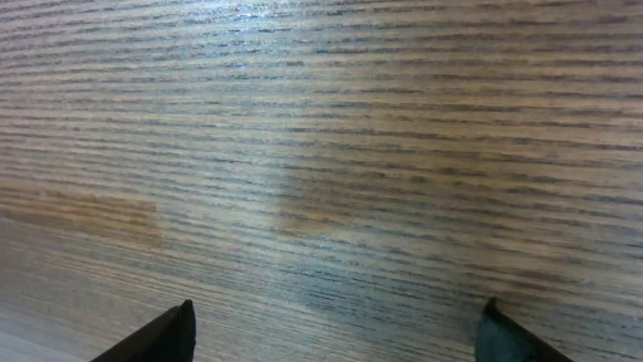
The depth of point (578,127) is 7.0 cm.
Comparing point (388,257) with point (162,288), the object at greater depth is point (162,288).
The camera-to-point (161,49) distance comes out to 9.8 cm.
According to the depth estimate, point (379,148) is 8.7 cm from the camera.
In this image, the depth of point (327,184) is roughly 9.6 cm.
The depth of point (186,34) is 9.3 cm.
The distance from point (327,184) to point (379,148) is 1.6 cm.
